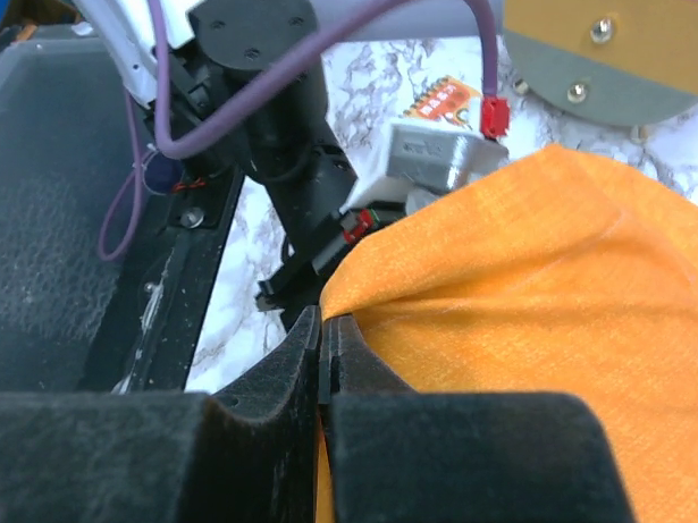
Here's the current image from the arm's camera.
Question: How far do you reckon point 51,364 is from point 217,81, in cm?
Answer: about 45.5 cm

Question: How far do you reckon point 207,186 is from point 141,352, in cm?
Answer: about 22.5 cm

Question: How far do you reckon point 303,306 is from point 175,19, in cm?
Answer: about 19.4 cm

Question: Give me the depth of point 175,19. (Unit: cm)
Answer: about 27.2 cm

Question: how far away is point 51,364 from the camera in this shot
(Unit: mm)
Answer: about 507 mm

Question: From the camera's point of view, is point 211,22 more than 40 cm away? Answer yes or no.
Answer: no

